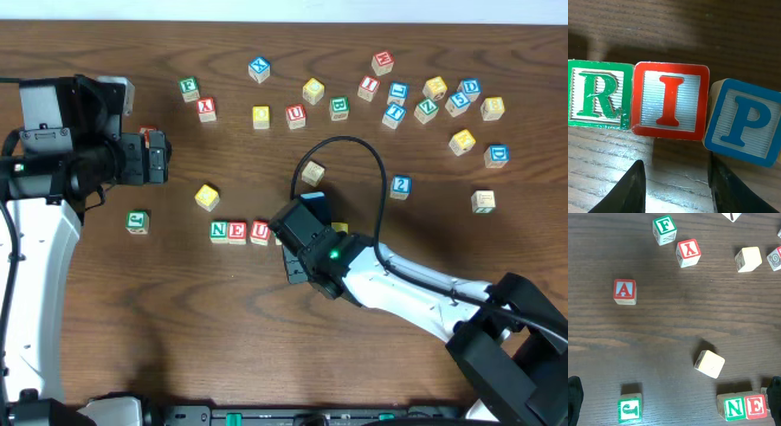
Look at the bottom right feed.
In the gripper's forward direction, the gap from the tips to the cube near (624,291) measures 19.4 cm.
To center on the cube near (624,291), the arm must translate left.
